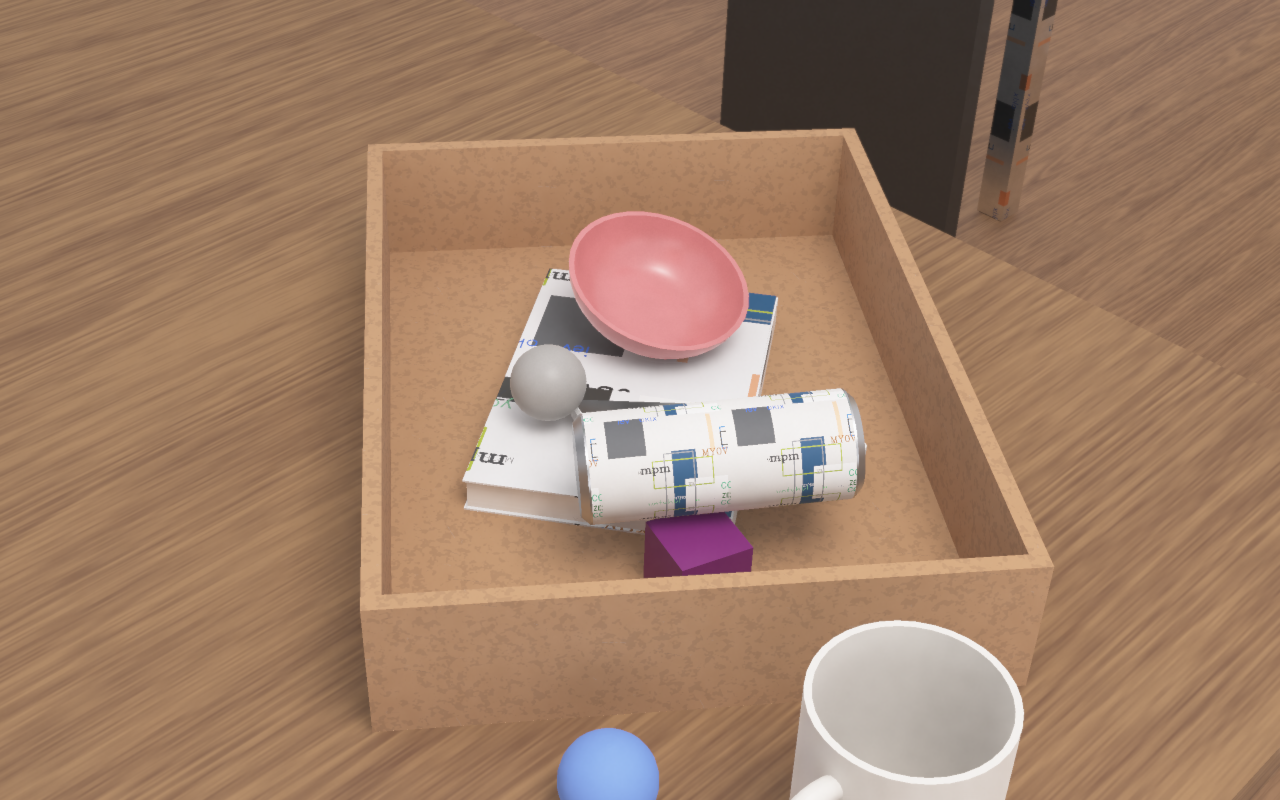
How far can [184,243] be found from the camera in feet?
3.492

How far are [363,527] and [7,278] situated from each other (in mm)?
407

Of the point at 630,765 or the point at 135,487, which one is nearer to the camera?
the point at 630,765

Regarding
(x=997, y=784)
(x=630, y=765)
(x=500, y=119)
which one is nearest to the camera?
(x=997, y=784)

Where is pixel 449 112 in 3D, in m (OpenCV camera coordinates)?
(-0.137, -0.206, 1.212)

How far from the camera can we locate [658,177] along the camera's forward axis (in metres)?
1.047

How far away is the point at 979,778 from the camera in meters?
0.612

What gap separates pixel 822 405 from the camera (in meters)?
0.790

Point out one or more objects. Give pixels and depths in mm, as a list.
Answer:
- bowl [657, 285]: 975 mm
- can [718, 456]: 777 mm

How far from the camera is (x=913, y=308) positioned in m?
0.907

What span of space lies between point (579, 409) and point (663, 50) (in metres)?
2.020

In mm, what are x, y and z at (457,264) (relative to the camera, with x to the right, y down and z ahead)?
(-113, -84, 1048)

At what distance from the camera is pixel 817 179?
106.1 cm

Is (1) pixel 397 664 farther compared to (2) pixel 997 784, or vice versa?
(1) pixel 397 664

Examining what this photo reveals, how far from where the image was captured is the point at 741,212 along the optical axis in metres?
1.070

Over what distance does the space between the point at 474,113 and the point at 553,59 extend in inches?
4.10

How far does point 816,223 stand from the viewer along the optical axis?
108.1 centimetres

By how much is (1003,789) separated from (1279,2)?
2.743 metres
